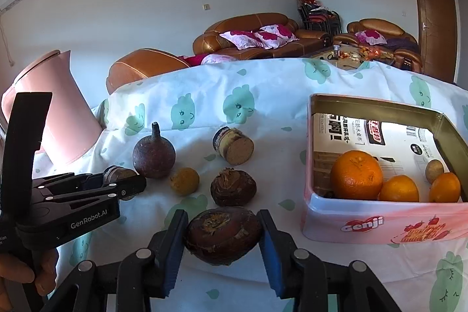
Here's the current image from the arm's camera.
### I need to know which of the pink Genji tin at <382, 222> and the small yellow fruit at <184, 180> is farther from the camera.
It would be the small yellow fruit.

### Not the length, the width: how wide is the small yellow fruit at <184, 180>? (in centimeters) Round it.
3 cm

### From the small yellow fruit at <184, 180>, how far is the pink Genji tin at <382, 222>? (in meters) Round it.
Close to 0.17 m.

